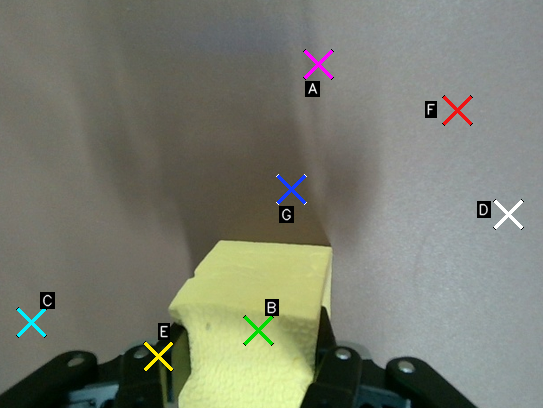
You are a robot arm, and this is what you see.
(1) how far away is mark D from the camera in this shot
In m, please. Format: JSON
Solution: {"result_m": 0.151}
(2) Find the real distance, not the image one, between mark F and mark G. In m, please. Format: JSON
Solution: {"result_m": 0.080}
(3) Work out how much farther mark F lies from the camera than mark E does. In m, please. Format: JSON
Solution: {"result_m": 0.028}
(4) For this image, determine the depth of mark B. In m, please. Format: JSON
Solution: {"result_m": 0.127}
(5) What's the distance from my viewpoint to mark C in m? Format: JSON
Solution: {"result_m": 0.232}
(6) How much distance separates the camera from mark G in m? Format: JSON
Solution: {"result_m": 0.168}
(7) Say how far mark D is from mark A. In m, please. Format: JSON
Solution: {"result_m": 0.108}
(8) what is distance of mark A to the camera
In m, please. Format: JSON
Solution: {"result_m": 0.149}
